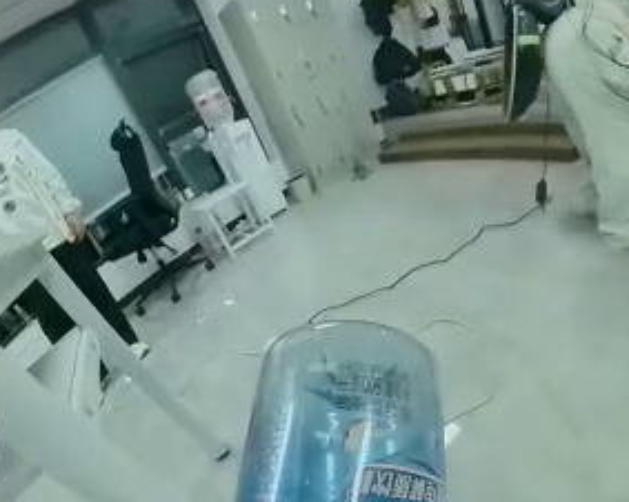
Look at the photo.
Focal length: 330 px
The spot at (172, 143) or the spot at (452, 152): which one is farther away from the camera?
My answer is the spot at (172, 143).
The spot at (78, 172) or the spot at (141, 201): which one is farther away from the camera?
My answer is the spot at (78, 172).
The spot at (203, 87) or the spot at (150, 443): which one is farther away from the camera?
My answer is the spot at (203, 87).
